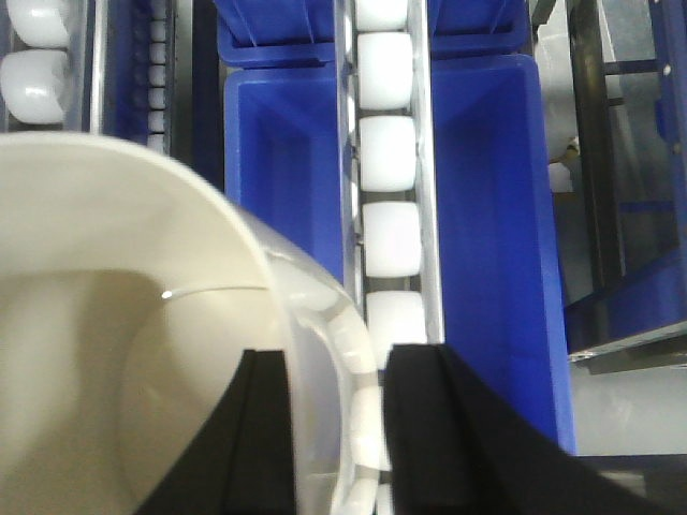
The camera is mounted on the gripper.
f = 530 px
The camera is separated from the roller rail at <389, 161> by 21.6 cm.
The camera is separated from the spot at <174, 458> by 18.4 cm.
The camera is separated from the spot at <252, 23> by 55.7 cm.
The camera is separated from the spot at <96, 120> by 23.5 cm.
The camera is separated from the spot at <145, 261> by 17.1 cm.
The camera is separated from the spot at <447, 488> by 7.6 cm.
